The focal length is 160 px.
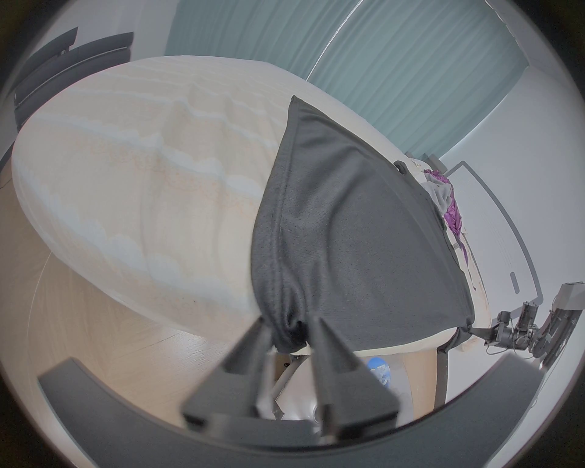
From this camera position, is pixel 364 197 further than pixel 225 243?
Yes

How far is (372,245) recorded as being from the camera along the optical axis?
17.5 centimetres

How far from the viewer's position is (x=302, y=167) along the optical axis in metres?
0.17

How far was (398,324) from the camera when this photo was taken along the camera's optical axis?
147 millimetres

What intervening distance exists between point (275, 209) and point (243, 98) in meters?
0.21

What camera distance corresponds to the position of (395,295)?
0.530ft

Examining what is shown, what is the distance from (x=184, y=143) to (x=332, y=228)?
150mm

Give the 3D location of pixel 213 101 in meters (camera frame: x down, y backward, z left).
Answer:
(-0.169, -0.151, 0.100)

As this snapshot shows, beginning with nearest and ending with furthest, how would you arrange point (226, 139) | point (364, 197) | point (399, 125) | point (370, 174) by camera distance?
1. point (226, 139)
2. point (364, 197)
3. point (370, 174)
4. point (399, 125)

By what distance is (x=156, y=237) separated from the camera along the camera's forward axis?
0.228 feet

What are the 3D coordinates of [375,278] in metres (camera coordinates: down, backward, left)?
(0.049, -0.156, -0.090)

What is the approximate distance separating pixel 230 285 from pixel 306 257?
6.1 cm

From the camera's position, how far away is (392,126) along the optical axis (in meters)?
1.29

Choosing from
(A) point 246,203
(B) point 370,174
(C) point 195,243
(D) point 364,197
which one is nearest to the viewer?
(C) point 195,243

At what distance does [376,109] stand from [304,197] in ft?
5.87

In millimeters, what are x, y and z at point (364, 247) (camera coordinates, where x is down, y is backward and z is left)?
(16, -167, -80)

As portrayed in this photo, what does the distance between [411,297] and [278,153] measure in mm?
246

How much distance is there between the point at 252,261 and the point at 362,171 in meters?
0.24

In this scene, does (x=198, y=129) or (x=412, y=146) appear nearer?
(x=198, y=129)

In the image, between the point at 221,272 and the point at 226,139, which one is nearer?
the point at 221,272

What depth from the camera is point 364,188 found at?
0.720 feet

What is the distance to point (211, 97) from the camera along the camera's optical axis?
0.504ft

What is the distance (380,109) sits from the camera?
1.18 metres
